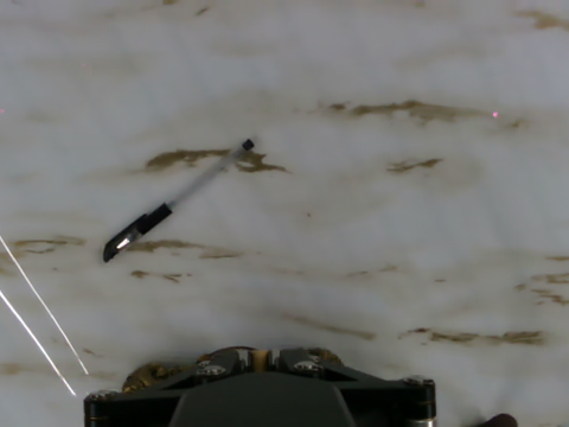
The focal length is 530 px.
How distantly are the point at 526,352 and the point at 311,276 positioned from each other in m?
0.21

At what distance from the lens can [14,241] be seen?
0.42 meters

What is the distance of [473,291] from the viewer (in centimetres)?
46.7

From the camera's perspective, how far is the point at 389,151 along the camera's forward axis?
0.43 metres

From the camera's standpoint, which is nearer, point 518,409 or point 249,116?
point 249,116

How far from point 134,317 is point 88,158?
13.5 centimetres

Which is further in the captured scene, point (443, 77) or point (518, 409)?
point (518, 409)

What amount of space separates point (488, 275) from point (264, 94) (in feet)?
0.80

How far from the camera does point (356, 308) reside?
45.9cm

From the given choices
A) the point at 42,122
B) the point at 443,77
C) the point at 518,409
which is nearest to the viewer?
the point at 42,122

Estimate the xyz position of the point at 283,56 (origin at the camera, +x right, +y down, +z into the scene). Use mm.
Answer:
(-1, -120, 412)

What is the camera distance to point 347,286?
0.45 meters

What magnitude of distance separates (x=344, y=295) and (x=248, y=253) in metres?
0.09

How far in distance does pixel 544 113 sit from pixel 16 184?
42.2 cm

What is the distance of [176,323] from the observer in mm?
444

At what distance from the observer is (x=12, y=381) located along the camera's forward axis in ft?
1.44

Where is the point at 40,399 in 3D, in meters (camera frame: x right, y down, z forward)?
(-0.206, 0.157, 0.445)

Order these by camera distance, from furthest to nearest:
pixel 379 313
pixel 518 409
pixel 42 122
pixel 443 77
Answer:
pixel 518 409, pixel 379 313, pixel 443 77, pixel 42 122

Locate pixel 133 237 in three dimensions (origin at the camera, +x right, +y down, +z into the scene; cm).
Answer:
(-12.1, 1.9, 42.4)

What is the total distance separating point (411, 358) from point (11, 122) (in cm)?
38.1

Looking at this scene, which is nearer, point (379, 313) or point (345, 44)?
point (345, 44)

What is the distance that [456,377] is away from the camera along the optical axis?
48.2cm

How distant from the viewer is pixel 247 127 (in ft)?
1.38
